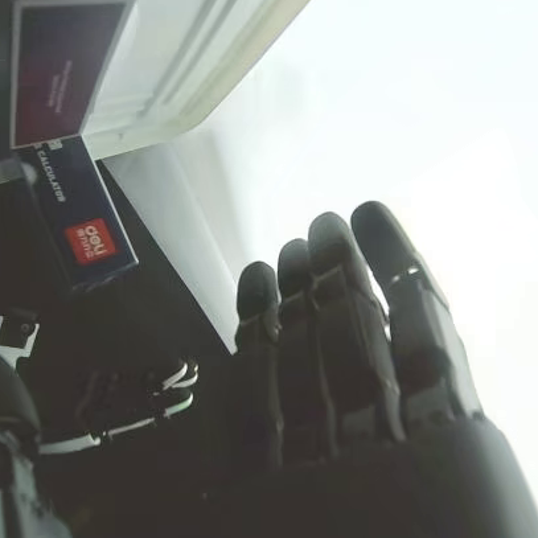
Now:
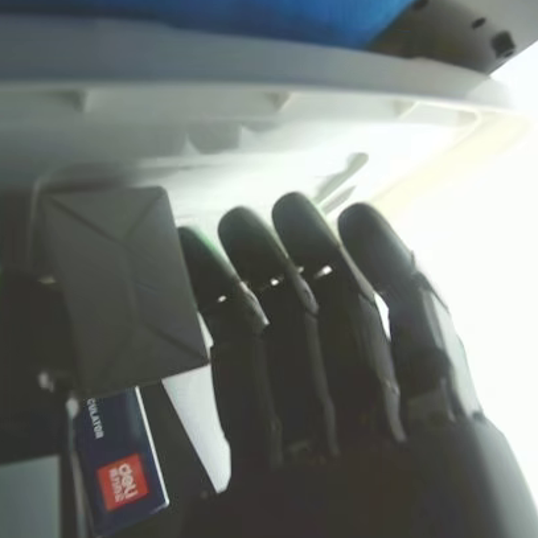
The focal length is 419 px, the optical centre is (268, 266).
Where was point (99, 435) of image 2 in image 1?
[61, 199]
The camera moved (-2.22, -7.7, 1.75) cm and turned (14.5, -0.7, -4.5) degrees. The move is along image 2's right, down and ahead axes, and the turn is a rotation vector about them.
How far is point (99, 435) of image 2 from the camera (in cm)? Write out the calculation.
Match in image 1: (61, 199)
Lens distortion: small
Corrected for the turn = (61, 199) rotated by (-14.5, 0.7, 4.5) degrees = (72, 290)
Shift in y = 290 - 435 = -145 px
Pixels from centre = 290 - 266 = 24 px
Depth = (focal length · move down - pixels from centre · move ahead) / shift = (419 · (-7.7) - 24 · 1.75) / (-145) = (-3226.3 - 42) / (-145) = -3268.3 / (-145) = 22.5 cm
